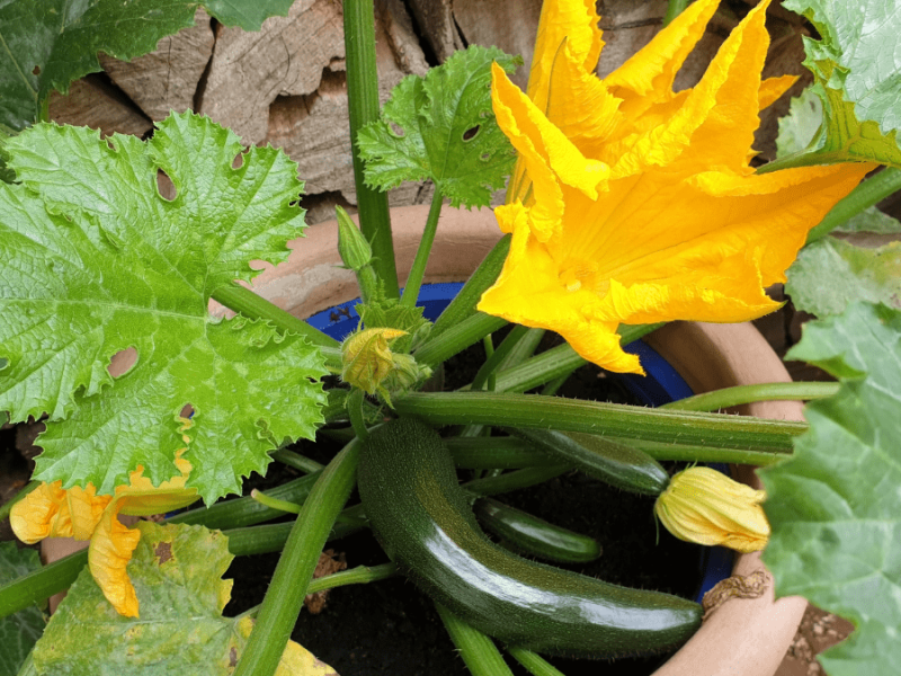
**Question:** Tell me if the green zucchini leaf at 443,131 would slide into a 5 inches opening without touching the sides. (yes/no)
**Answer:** yes

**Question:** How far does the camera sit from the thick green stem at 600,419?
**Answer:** approx. 22.9 inches

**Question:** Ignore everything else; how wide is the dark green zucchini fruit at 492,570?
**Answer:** approx. 1.6 inches

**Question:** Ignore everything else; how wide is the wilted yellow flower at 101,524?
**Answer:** approx. 2.6 inches

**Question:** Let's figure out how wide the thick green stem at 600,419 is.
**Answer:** approx. 0.6 inches

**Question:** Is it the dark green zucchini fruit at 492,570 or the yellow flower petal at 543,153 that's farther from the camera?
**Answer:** the dark green zucchini fruit

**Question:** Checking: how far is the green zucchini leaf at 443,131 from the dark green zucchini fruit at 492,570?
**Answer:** approx. 9.5 inches

